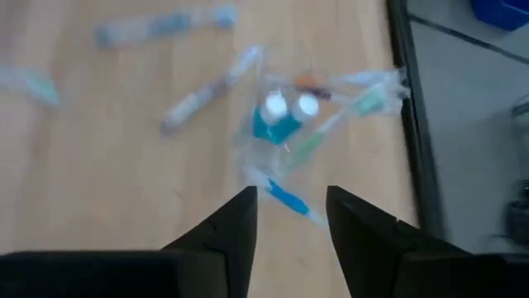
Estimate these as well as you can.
(1) If the white cap at (306, 108) is dragged toward the blue white-capped tube at (129, 31), which side of the white cap at (306, 108) leads, left or right?
Solution: left
(2) In a photo editor, should I drag the blue white-capped tube at (129, 31) right or left to bring it horizontally closer to the white cap at (306, 108)?
Solution: right
